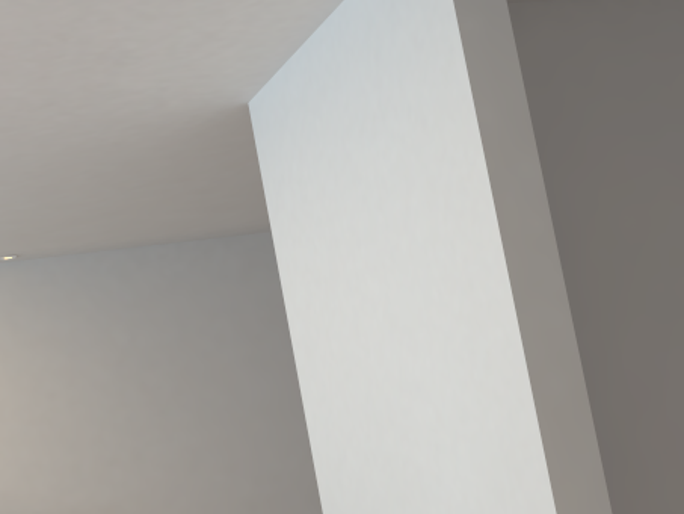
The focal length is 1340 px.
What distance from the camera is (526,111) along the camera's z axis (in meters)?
5.03

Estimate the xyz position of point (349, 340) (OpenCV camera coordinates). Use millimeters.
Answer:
(33, 390, 6222)

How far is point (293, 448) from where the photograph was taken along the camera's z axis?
1046cm

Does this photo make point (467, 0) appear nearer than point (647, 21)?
Yes

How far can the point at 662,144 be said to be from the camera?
6524mm

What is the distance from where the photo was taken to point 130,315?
10.2 m

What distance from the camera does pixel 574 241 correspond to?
6232 millimetres

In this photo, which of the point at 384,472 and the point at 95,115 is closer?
the point at 384,472

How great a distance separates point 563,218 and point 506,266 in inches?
57.2

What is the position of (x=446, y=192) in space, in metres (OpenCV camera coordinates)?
(0.40, -0.24, 5.22)

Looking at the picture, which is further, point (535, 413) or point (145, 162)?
point (145, 162)

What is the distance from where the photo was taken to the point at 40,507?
9.63 metres

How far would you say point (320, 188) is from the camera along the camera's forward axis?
20.8ft

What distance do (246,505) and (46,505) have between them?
1.56 metres

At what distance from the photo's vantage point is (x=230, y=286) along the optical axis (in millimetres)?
10562

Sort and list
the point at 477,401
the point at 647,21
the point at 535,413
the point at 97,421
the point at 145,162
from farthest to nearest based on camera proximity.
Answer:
the point at 97,421 > the point at 145,162 > the point at 647,21 > the point at 477,401 > the point at 535,413

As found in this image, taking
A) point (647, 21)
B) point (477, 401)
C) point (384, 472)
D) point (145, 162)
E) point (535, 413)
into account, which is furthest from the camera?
point (145, 162)

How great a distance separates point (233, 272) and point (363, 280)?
469cm

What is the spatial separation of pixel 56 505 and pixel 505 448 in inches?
217

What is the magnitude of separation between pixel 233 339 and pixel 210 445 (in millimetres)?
856

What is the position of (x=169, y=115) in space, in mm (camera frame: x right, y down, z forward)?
(-906, -741, 7048)

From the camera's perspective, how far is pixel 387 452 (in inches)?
235

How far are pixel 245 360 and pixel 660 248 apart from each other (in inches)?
186
